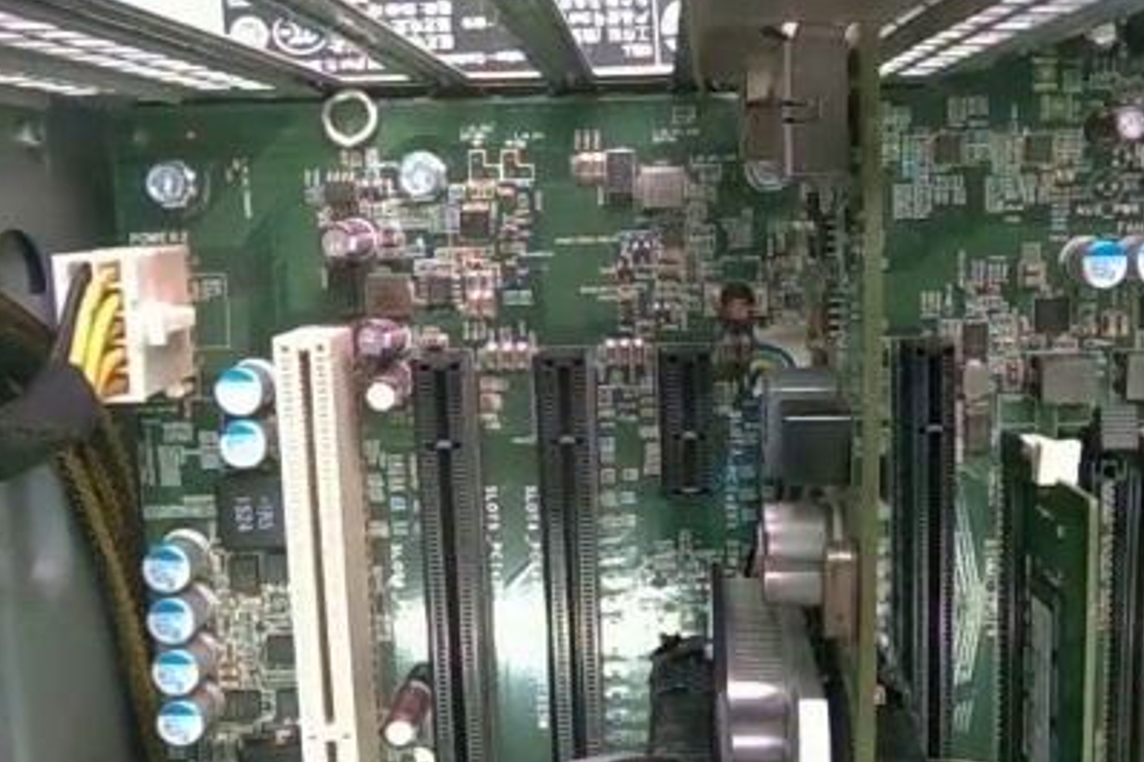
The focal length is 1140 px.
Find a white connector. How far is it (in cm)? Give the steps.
Pixel: (153, 274)
Opposite edges: (117, 249), (136, 400)
Size in pixels = sqrt((136 - 117)^2 + (400 - 249)^2) = 152 px
Actual size ≈ 2.3 cm
Distance = focal length * actual size / size in pixels = 1140 * 2.3 / 152 = 17.2 cm
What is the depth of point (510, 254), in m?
0.192
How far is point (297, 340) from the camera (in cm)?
18.0
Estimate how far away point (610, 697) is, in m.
0.201
